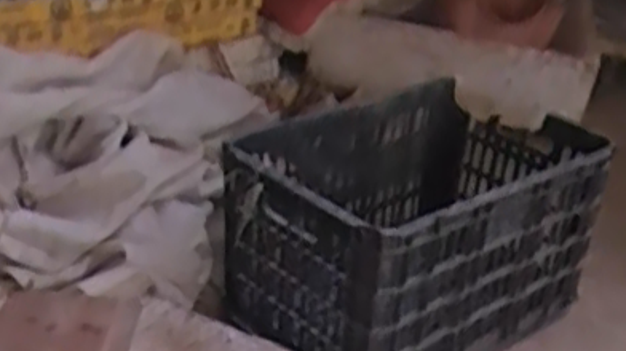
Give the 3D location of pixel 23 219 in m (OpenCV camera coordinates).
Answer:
(-0.481, 0.073, 1.496)

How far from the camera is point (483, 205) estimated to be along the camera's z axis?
1.187 metres

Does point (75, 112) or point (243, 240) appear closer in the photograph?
point (243, 240)

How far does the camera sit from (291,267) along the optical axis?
1.318 meters

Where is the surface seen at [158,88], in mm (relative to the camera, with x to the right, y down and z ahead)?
(-321, -181, 1890)

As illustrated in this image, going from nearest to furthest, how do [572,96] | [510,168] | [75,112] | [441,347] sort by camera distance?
[441,347]
[510,168]
[75,112]
[572,96]

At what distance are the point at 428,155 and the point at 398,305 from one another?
567 millimetres

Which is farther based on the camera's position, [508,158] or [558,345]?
[508,158]

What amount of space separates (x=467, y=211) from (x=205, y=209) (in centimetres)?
67.4

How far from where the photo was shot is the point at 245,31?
2189 millimetres

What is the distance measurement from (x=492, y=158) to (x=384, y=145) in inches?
7.39

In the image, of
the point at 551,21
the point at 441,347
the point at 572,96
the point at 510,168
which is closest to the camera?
the point at 441,347

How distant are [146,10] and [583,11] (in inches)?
40.58

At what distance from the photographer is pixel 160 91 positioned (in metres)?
1.890

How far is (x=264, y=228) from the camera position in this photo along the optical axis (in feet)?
4.279

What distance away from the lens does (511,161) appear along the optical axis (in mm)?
1549

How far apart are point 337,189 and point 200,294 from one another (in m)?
0.297

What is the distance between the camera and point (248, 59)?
214.7 centimetres

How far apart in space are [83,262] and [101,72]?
476mm

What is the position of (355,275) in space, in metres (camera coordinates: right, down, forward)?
(0.054, 0.128, 1.164)

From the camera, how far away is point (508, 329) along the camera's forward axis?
1.386m

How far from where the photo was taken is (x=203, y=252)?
153.3cm
